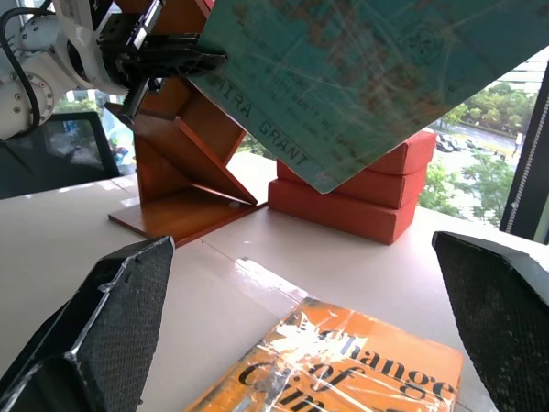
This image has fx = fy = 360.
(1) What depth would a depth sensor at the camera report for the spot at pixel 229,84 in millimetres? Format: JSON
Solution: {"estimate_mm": 331}
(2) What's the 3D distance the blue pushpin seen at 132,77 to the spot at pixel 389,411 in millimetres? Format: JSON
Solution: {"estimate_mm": null}
